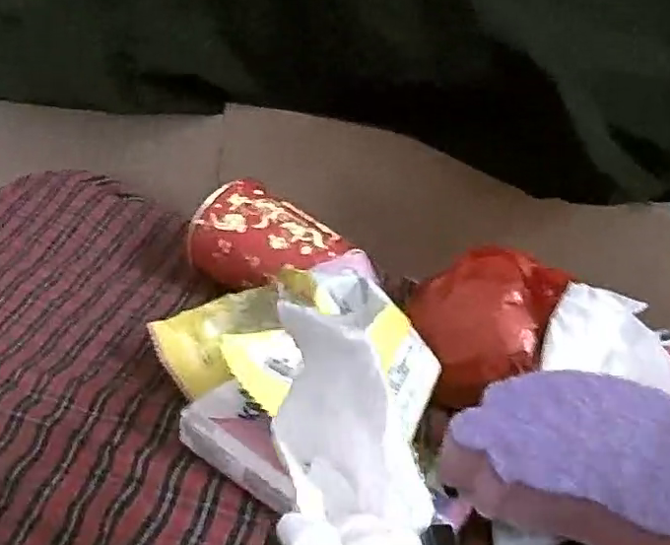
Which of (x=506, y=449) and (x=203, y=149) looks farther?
(x=203, y=149)

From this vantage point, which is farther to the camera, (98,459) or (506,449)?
(98,459)

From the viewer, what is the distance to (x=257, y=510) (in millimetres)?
217

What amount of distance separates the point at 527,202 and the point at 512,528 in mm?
235

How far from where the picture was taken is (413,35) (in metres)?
0.315

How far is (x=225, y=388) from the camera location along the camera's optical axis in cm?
24.3

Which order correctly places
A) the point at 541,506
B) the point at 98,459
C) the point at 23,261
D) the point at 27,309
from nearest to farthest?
the point at 541,506
the point at 98,459
the point at 27,309
the point at 23,261

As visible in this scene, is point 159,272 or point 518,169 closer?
point 518,169

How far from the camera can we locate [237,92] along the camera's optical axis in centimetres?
38.6

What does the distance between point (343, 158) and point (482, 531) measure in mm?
255

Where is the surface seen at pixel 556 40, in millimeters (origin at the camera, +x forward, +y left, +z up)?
(288, -112, 125)

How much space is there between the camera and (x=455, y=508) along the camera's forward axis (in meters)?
0.196

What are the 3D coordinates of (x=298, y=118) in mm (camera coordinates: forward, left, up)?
(392, 24, 102)

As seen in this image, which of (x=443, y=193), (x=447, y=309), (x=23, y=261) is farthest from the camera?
(x=443, y=193)

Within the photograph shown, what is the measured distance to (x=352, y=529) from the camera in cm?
11.0

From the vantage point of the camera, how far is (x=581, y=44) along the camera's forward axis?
0.945 feet

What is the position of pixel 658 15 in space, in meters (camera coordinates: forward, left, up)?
(0.281, -0.174, 0.151)

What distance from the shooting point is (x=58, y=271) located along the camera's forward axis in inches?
13.70

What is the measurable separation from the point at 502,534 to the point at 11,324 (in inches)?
10.63

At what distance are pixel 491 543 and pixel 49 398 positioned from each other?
0.205 meters

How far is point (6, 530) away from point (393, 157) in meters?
0.306

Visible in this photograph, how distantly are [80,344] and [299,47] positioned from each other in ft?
0.696

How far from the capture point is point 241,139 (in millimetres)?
406
